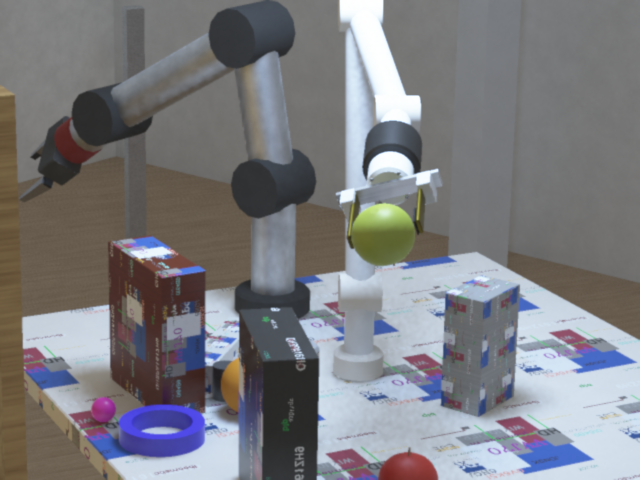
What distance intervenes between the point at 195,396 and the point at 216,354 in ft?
0.382

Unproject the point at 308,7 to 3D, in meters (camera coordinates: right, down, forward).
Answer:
(-0.039, -0.798, 6.204)

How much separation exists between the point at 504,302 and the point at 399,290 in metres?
0.488

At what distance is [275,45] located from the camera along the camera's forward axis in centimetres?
258.8

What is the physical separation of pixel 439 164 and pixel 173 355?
3794mm

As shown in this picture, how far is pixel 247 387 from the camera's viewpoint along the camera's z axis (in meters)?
2.051

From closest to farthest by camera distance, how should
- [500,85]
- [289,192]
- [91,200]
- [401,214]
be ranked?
[401,214] → [289,192] → [500,85] → [91,200]

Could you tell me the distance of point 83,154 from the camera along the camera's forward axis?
2.834m

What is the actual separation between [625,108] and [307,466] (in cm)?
372.4

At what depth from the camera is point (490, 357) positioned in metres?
2.328

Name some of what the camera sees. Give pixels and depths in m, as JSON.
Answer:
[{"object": "box", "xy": [157, 323], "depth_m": 2.273}]

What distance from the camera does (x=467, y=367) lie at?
2.326m

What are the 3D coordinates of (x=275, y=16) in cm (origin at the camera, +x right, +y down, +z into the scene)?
(-6.4, -32.0, 258.9)

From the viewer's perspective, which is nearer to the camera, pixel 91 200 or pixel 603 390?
pixel 603 390

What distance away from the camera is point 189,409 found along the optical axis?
7.479ft

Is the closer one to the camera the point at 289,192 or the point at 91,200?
the point at 289,192

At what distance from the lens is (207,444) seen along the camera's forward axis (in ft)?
7.338

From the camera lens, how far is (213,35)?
258.8 cm
